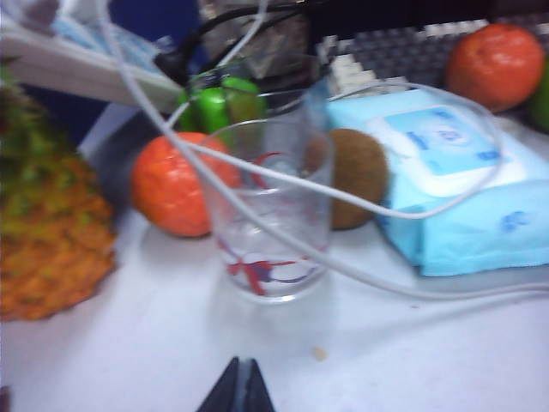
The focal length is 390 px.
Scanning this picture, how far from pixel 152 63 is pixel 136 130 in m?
0.093

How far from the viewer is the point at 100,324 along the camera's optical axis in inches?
9.65

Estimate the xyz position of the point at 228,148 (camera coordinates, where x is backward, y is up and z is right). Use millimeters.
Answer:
(-244, 37, -33)

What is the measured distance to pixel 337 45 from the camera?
469mm

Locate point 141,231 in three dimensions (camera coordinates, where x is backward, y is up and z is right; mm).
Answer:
(-310, -19, -112)

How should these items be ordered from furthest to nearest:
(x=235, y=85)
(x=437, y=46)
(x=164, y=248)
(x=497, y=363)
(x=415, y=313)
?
1. (x=437, y=46)
2. (x=235, y=85)
3. (x=164, y=248)
4. (x=415, y=313)
5. (x=497, y=363)

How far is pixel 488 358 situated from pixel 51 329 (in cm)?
25.7

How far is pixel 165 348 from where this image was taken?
9.00 inches

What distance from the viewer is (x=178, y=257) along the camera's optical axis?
28.4cm

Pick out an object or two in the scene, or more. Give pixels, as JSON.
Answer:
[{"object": "white cable", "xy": [378, 209]}, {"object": "clear cup", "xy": [265, 211]}]

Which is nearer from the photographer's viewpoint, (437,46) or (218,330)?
(218,330)

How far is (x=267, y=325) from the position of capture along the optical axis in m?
0.234

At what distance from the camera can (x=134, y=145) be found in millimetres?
420

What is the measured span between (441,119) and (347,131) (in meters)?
0.102

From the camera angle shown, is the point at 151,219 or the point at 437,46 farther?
the point at 437,46

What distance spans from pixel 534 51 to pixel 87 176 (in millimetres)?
361

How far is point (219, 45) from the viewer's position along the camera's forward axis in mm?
436

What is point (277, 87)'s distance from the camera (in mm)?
440
